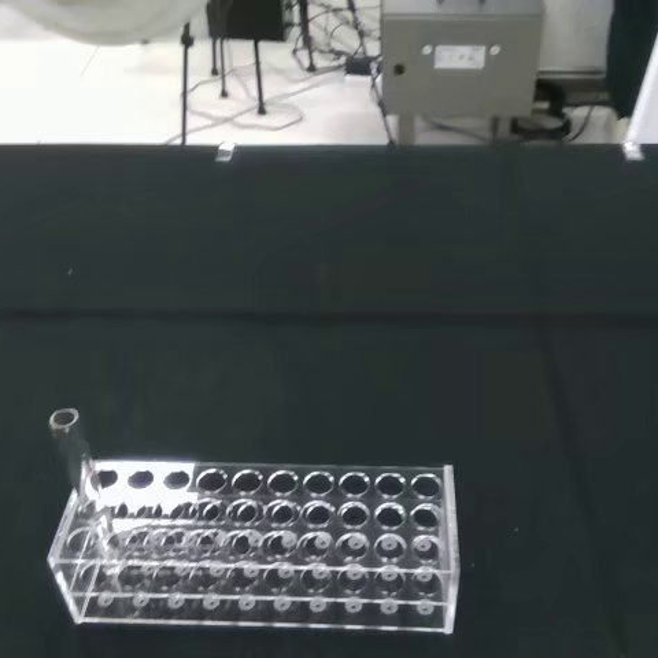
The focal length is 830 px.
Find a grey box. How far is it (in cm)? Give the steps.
Pixel: (459, 62)
Endpoints: (383, 58), (538, 58)
Size in pixels = 538 - 383 = 155 px
True size ≈ 41.6 cm
Distance = focal length * true size / size in pixels = 830 * 41.6 / 155 = 222.8 cm
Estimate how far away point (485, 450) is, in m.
0.670
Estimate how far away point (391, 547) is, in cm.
55.9
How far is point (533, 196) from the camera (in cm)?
95.9
